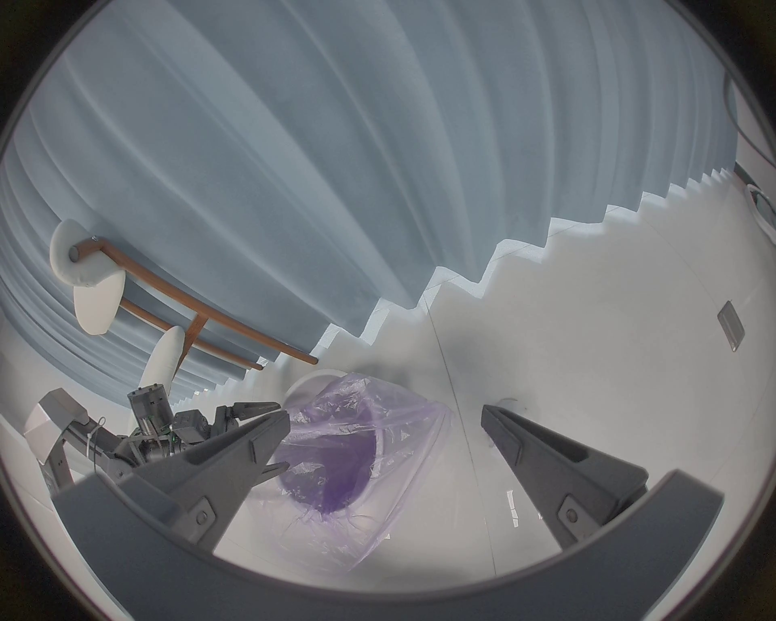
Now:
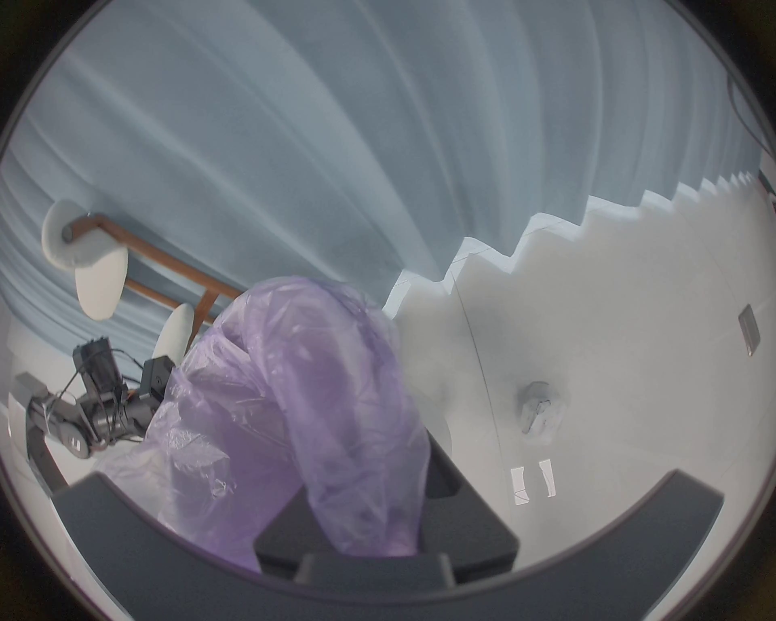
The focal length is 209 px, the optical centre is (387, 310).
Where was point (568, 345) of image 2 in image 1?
[536, 362]
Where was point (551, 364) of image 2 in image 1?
[520, 381]
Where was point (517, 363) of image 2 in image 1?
[487, 382]
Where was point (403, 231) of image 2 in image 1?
[375, 263]
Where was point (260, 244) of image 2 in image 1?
[248, 275]
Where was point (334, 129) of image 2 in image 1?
[308, 178]
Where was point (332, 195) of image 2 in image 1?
[310, 233]
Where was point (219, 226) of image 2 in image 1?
[211, 258]
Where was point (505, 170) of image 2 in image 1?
[462, 205]
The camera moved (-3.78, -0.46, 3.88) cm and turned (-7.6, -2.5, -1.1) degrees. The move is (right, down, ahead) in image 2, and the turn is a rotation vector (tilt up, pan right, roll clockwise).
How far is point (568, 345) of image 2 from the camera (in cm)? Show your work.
Same point in image 1: (536, 362)
Lens distortion: too large to triangulate
Estimated depth ≈ 34.3 cm
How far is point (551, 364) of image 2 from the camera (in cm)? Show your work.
Same point in image 1: (520, 381)
Lens distortion: too large to triangulate
Estimated depth ≈ 35.1 cm
